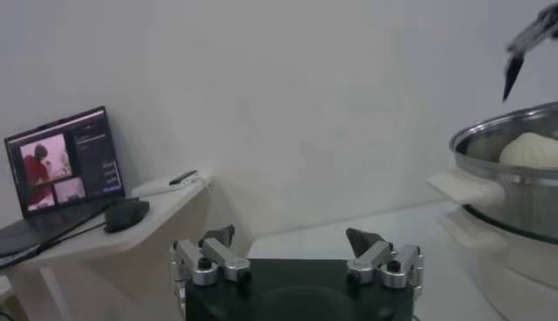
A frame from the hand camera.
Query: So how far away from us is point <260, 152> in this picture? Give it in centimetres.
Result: about 74 cm
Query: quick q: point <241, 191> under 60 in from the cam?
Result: yes
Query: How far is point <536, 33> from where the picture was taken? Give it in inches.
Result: about 13 in
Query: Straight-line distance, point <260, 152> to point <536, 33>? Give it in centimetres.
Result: about 55 cm
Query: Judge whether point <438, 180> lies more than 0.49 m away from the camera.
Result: no
